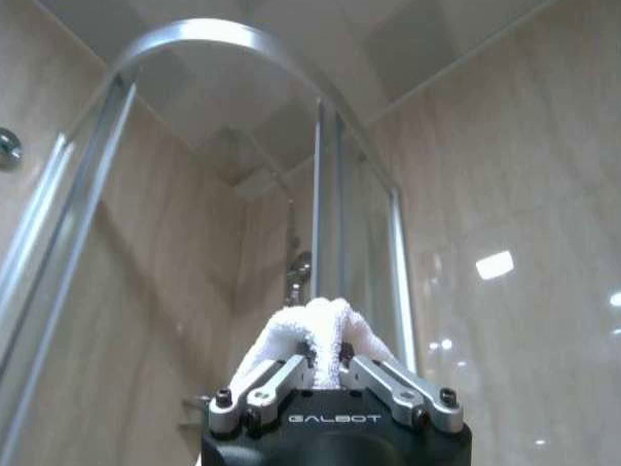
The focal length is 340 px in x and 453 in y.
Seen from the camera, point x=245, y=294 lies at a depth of 167 cm.
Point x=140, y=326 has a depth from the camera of 127 cm.
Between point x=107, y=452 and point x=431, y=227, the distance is 123 cm.
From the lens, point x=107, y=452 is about 107 cm away.
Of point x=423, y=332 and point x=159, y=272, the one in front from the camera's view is point x=423, y=332.
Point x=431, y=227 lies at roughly 119 cm from the camera.
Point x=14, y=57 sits 119 cm from the camera.
